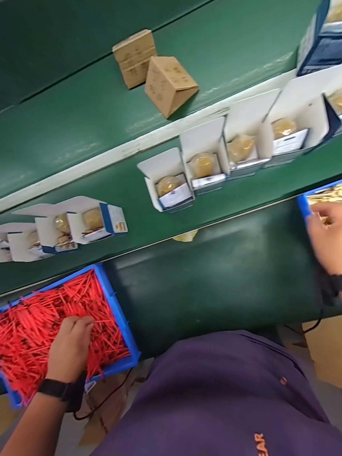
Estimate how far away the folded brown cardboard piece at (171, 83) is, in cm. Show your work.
Edge pixels: (150, 57), (187, 101)
Real span: about 14.5 cm
Apparent span = sqrt((187 - 150)^2 + (101 - 57)^2) = 57 px
Focal length: about 180 px
Depth = focal length * real span / apparent span = 180 * 14.5 / 57 = 45.8 cm
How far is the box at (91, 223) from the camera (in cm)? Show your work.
Edge pixels: (68, 224), (122, 209)
Real span: about 14.3 cm
Apparent span = sqrt((122 - 68)^2 + (224 - 209)^2) = 56 px
Depth = focal length * real span / apparent span = 180 * 14.3 / 56 = 46.0 cm
